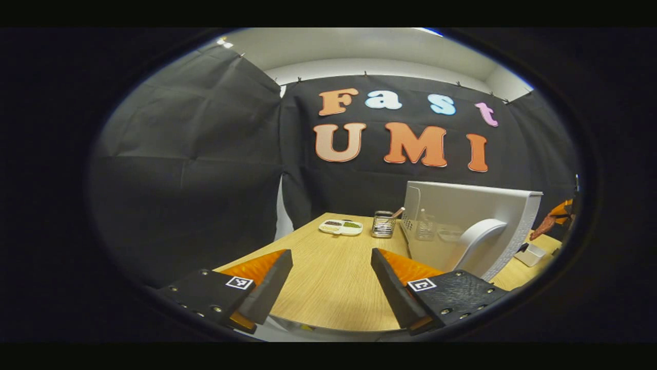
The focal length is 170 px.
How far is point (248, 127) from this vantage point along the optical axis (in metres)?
0.852

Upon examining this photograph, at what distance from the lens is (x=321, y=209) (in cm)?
106.8

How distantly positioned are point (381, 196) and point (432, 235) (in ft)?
2.040

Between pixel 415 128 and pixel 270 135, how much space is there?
94.6 cm

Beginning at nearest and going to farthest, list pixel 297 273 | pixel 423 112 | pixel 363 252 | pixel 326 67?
pixel 297 273 < pixel 363 252 < pixel 423 112 < pixel 326 67

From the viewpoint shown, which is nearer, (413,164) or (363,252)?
(363,252)

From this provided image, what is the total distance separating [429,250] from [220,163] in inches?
35.22

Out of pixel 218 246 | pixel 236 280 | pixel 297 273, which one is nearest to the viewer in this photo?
pixel 236 280

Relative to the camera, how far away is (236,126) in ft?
2.487

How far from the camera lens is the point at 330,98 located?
1.007m

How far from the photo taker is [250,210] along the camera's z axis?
0.876m

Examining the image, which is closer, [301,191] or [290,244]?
[290,244]

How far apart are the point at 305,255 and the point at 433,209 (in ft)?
1.119

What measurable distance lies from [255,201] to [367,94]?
106.6 cm

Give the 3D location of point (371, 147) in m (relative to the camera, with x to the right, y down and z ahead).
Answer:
(0.249, -0.264, 0.889)

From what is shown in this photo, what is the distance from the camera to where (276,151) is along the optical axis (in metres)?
1.113

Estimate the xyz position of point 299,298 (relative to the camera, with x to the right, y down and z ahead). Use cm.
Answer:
(-5.1, 22.0, 22.4)

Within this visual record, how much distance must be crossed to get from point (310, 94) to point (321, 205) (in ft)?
3.102

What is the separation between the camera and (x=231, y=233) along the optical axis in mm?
736

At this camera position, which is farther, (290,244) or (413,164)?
(413,164)

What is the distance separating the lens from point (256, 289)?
0.245ft

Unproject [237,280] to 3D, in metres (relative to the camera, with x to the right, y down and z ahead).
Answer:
(-0.055, 0.064, 0.073)

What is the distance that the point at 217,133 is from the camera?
64.5 centimetres
